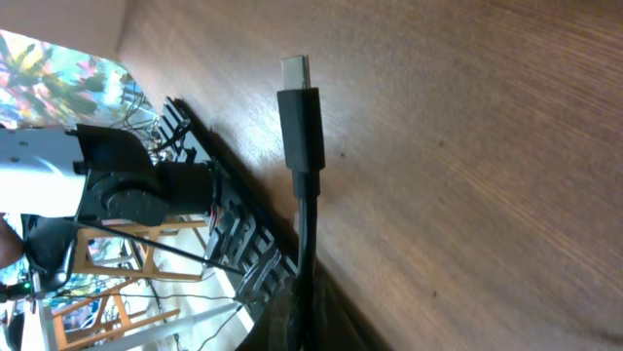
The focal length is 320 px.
Please report the distance between the lens and pixel (x=507, y=181). Use meters.
0.202 metres.
What's the z-distance of pixel (x=571, y=170) from the camera, in meters?
0.181 metres.
Would you say pixel (x=220, y=153) sits under 0.7 metres away from the camera? Reply YES or NO.
YES.
